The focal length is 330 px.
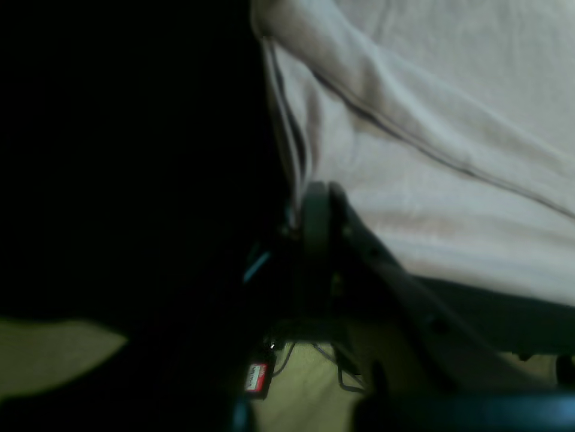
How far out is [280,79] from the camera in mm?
140

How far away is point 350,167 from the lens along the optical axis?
0.16 m

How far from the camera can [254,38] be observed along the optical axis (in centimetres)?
14.3

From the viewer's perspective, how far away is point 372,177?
16.2 cm

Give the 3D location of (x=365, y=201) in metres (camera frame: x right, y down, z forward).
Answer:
(0.040, -0.007, 0.162)

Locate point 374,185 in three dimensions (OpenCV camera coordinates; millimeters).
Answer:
(45, -16, 163)

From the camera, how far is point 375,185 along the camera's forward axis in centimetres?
16.3

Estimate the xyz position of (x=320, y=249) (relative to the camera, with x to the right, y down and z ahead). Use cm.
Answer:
(1.0, 1.0, 9.9)

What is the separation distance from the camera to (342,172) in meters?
0.15

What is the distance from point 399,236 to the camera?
170 mm

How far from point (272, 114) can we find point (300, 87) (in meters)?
0.02

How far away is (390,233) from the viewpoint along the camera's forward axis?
16.8 centimetres

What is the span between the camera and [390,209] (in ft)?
0.55
